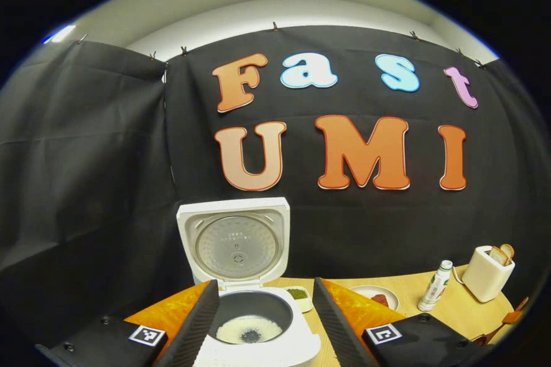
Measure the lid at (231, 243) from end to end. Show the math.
Real size: about 23.9 cm
Edge pixels: (183, 247), (288, 239)
Size in pixels = sqrt((288 - 183)^2 + (247 - 239)^2) = 105 px
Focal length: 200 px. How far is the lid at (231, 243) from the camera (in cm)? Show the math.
Depth = focal length * real size / size in pixels = 200 * 23.9 / 105 = 45.5 cm
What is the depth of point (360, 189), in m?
0.65
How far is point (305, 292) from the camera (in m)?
0.62
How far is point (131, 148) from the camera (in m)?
0.70
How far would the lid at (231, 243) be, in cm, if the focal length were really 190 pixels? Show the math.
Depth = focal length * real size / size in pixels = 190 * 23.9 / 105 = 43.2 cm
